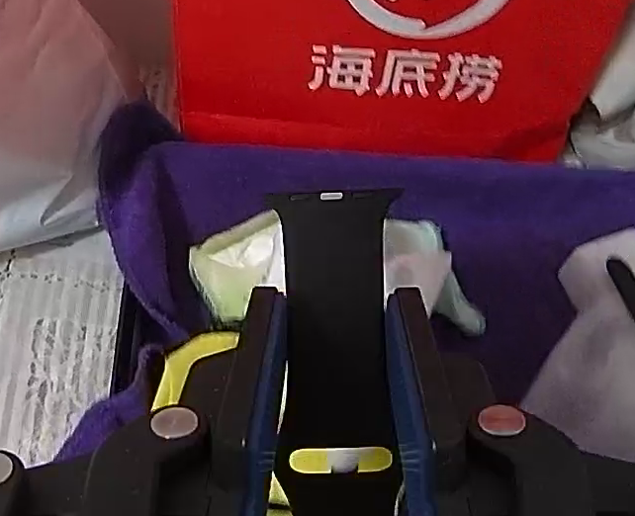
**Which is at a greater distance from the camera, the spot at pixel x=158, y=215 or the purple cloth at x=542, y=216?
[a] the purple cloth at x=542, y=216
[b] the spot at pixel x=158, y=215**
[a]

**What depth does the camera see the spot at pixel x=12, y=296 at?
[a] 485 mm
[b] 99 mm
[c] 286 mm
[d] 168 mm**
[c]

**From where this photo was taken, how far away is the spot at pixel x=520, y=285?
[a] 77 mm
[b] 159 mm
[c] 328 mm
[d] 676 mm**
[c]

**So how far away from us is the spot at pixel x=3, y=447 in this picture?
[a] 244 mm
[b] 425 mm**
[a]

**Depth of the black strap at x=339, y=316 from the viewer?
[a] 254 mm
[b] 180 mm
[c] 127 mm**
[c]

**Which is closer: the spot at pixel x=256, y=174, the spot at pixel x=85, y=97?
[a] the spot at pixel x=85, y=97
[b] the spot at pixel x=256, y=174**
[a]

